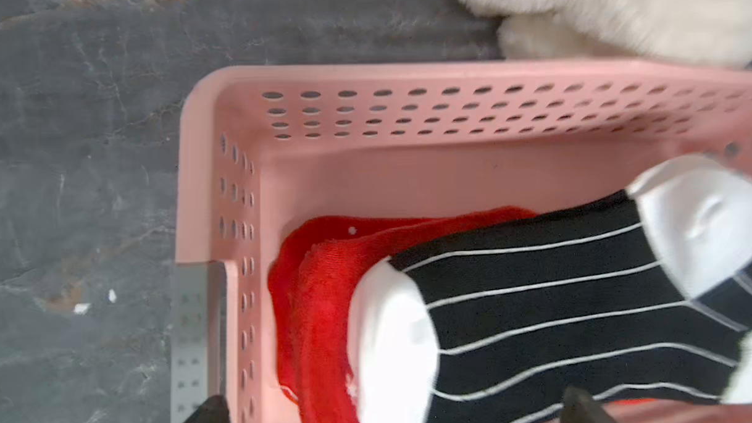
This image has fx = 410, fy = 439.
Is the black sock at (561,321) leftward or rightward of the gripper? right
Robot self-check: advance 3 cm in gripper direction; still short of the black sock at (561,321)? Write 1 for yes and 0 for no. 1
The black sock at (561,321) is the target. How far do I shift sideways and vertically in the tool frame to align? right by 6.9 cm, then down by 3.7 cm
